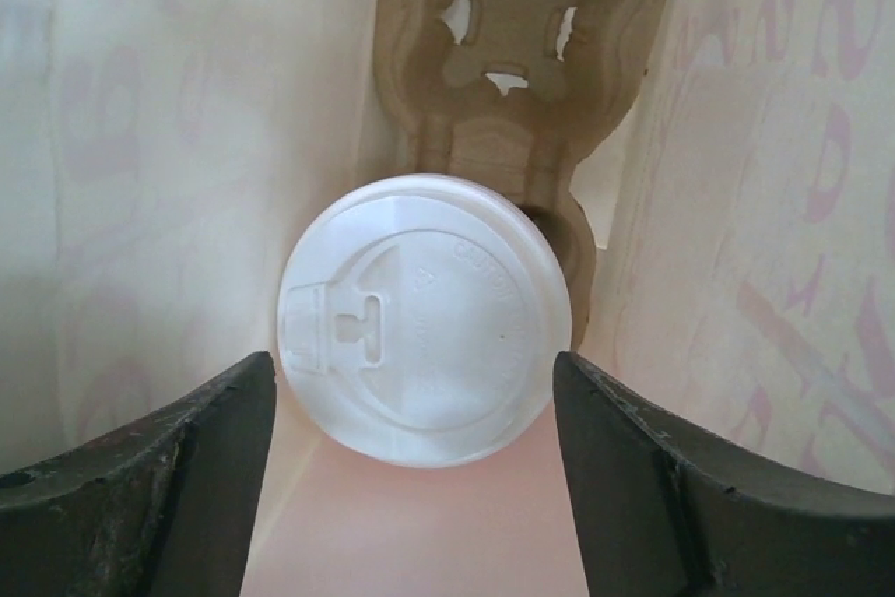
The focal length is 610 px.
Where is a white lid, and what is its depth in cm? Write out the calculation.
Location: (424, 306)
Opposite edges: (374, 456), (470, 183)
Apparent size = √((470 − 374)² + (456 − 183)²) = 289 px
Actual size ≈ 7.8 cm
Depth = focal length × actual size ÷ apparent size = 610 × 7.8 ÷ 289 = 16.5 cm
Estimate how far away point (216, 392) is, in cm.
11.4
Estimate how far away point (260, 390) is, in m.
0.134
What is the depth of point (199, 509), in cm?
9.8
